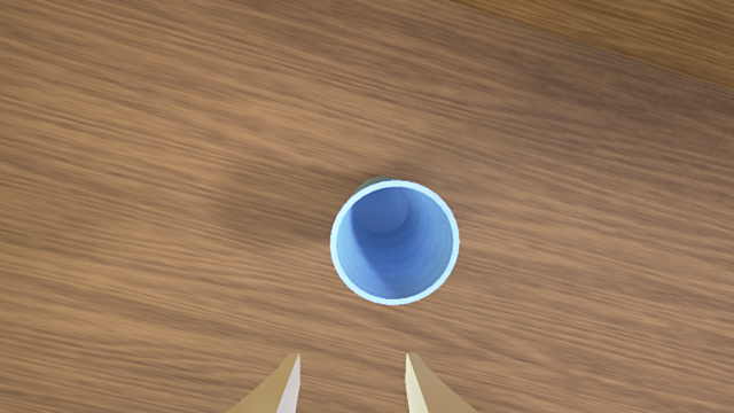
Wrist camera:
Does the camera see the cup near (393, 241) from a shorter distance than the spot at pixel (611, 301)? Format: JSON
Answer: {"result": true}
Let me know the depth of the spot at pixel (88, 411). In meters, please. No need to be exact. Format: JSON
Answer: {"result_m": 0.34}
Compute the norm of the vector from the spot at pixel (88, 411) to the cup near (393, 241). In meters, please. No need to be exact. Format: JSON
Answer: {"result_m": 0.31}
